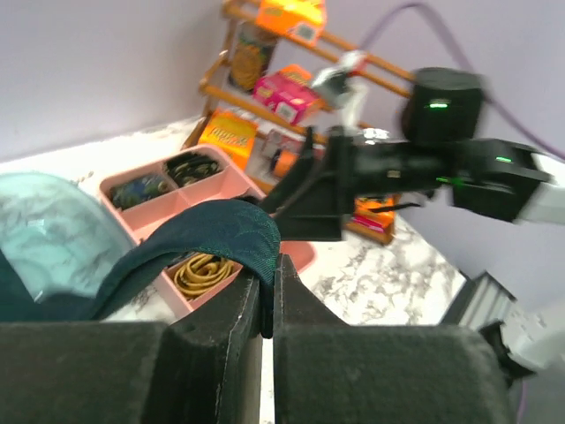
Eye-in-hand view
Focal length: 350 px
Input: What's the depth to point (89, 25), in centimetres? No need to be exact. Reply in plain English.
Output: 51 centimetres, roughly.
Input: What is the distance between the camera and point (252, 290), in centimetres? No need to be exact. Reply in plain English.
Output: Roughly 10 centimetres.
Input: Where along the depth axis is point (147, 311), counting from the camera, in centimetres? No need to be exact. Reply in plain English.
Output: Approximately 51 centimetres.
